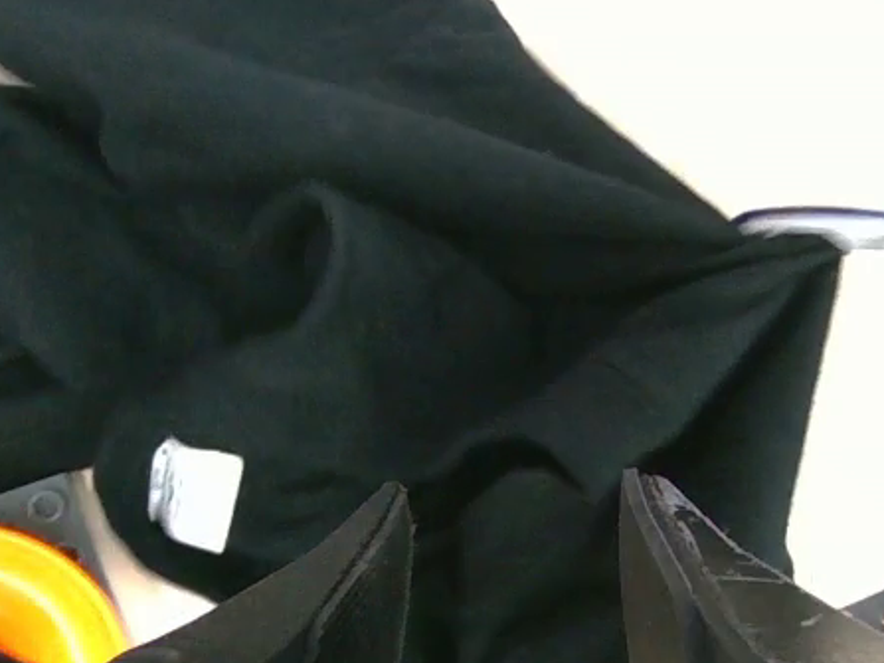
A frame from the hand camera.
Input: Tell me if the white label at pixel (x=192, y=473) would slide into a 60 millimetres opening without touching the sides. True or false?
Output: true
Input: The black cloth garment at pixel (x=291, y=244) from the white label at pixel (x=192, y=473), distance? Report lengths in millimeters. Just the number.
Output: 76
